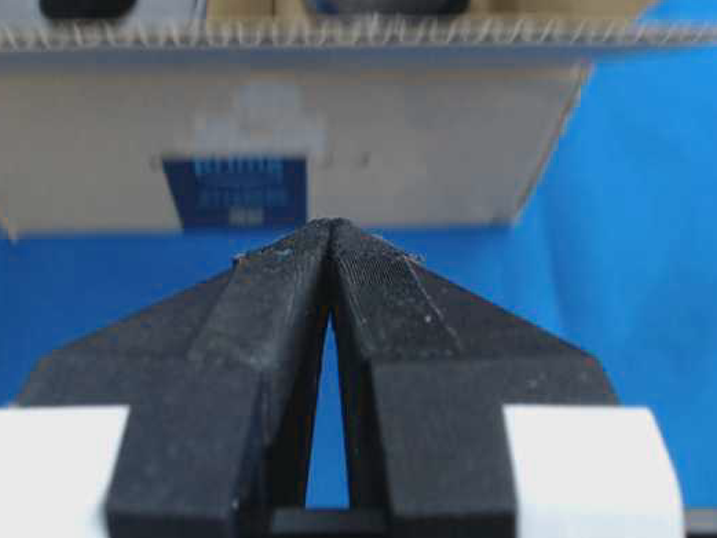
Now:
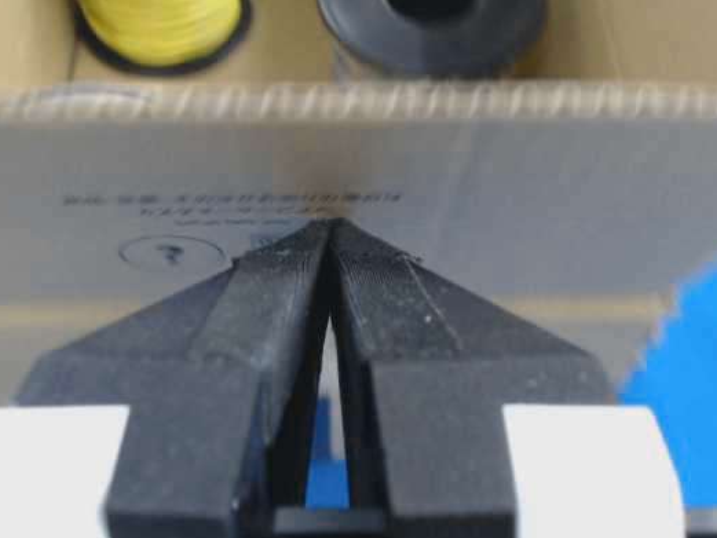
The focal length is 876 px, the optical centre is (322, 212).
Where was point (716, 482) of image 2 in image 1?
[630, 255]
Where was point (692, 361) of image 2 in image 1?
[617, 160]
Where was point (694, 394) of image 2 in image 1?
[616, 186]
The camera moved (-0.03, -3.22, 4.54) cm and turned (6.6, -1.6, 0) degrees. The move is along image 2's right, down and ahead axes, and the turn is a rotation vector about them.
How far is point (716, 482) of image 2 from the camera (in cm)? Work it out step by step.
In image 1: (630, 255)
Lens distortion: small
With the camera's turn undone = (630, 255) rotated by (-6.6, 1.6, 0) degrees = (662, 358)
Disparity in y = 358 - 482 = -124 px
Pixels from centre = 358 - 212 = 146 px
Depth = (focal length * move down - pixels from centre * move ahead) / disparity = (876 * (-3.22) - 146 * 4.54) / (-124) = (-2820.72 - 662.84) / (-124) = -3483.56 / (-124) = 28.1 cm
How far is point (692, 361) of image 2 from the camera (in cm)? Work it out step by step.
In image 1: (617, 160)
Lens distortion: small
With the camera's turn undone = (617, 160) rotated by (-6.6, 1.6, 0) degrees = (644, 261)
Disparity in y = 261 - 361 = -100 px
Pixels from centre = 261 - 212 = 49 px
Depth = (focal length * move down - pixels from centre * move ahead) / disparity = (876 * (-3.22) - 49 * 4.54) / (-100) = (-2820.72 - 222.46) / (-100) = -3043.18 / (-100) = 30.4 cm
